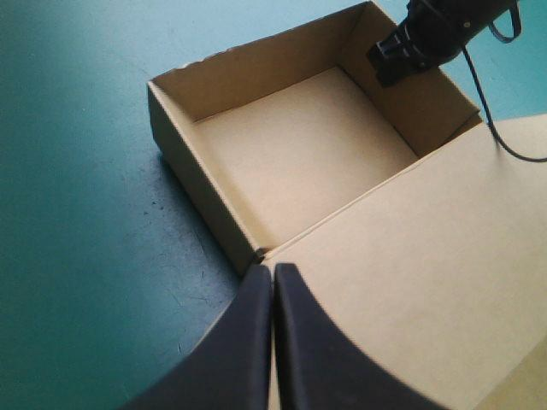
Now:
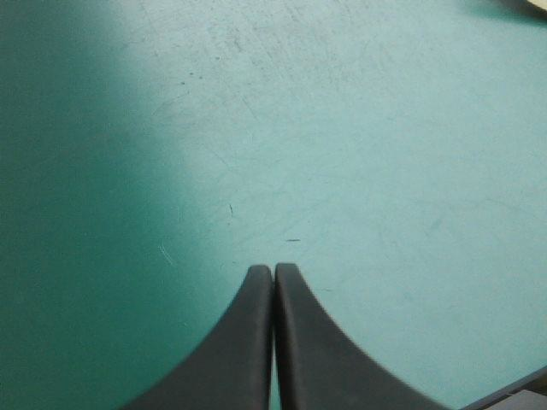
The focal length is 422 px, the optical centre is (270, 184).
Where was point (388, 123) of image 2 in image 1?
hidden
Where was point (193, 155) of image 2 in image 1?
[151, 290]
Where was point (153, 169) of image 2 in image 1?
[116, 304]
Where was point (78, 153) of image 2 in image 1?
[50, 283]
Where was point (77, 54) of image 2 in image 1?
[49, 172]
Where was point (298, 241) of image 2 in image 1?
hidden
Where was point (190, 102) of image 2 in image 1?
[151, 235]
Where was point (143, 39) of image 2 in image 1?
[111, 160]
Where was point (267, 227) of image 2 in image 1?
hidden
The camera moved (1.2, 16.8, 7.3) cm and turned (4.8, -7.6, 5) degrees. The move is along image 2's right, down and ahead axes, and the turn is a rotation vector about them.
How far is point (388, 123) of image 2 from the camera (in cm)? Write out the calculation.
Same point in image 1: hidden, so can't triangulate
Estimated depth ~ 35.0 cm
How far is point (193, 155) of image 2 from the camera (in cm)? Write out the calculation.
Same point in image 1: (151, 290)
Lens distortion: small
Without the rotation = (151, 290) rotated by (-4.8, 7.6, -5) degrees = (218, 333)
Shift in y = 333 - 155 = 178 px
Pixels from centre = 333 - 184 = 149 px
Depth = (focal length * move down - pixels from centre * move ahead) / shift = (422 * 16.8 - 149 * 7.3) / 178 = (7089.6 - 1087.7) / 178 = 6001.9 / 178 = 33.7 cm
